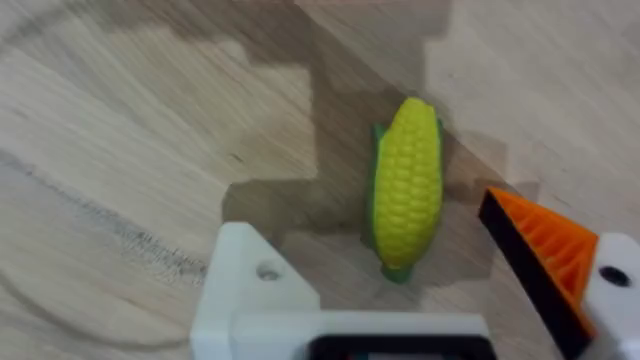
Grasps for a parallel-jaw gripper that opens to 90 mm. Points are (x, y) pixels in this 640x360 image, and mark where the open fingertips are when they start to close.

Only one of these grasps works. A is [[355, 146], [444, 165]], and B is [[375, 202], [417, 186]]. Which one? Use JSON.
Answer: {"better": "A", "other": "too_narrow"}

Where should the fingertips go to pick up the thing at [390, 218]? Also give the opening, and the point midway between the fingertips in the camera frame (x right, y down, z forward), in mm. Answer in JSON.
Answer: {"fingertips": [[344, 187], [446, 189]], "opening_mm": 56, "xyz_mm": [42, 3, 193]}

